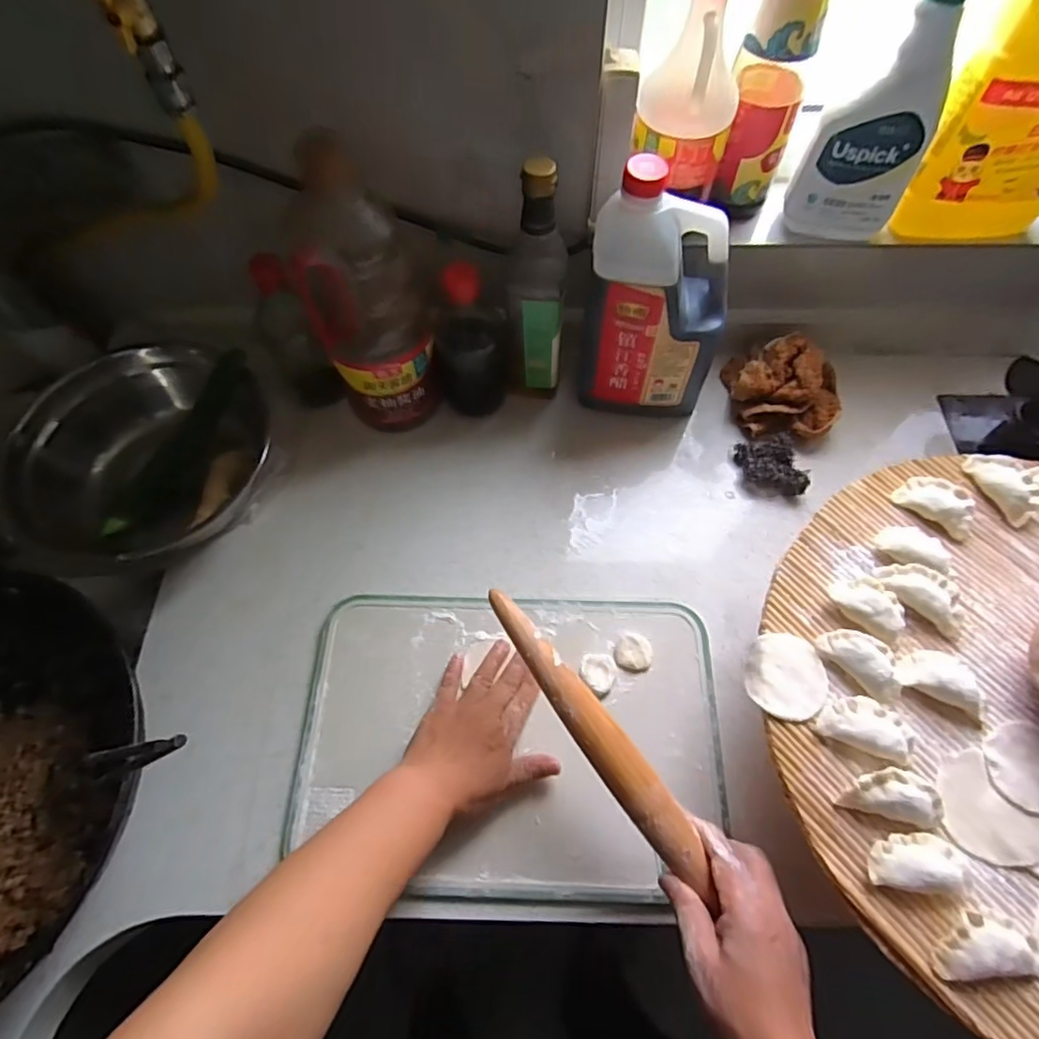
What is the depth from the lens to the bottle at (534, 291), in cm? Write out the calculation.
Opposite edges: (547, 158), (527, 391)
Real size across the line of sight ≈ 23.4 cm
Size in pixels = √((547 − 527)² + (391 − 158)²) = 234 px
Focal length ≈ 580 px
Distance = focal length × real size ÷ size in pixels = 580 × 23.4 ÷ 234 = 58.0 cm
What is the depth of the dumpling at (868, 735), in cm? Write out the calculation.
Opposite edges: (815, 717), (911, 755)
Real size across the line of sight ≈ 7.0 cm
Size in pixels = √((911 − 815)² + (755 − 717)²) = 103 px
Distance = focal length × real size ÷ size in pixels = 580 × 7.0 ÷ 103 = 39.4 cm
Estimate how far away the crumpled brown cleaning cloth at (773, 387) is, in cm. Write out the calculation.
Opposite edges: (720, 381), (836, 381)
Real size across the line of sight ≈ 12.9 cm
Size in pixels = 836 − 720 = 116 px
Distance = focal length × real size ÷ size in pixels = 580 × 12.9 ÷ 116 = 64.5 cm
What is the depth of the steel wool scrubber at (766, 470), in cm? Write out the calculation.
Opposite edges: (740, 473), (807, 473)
Real size across the line of sight ≈ 7.2 cm
Size in pixels = 807 − 740 = 67 px
Distance = focal length × real size ÷ size in pixels = 580 × 7.2 ÷ 67 = 62.3 cm
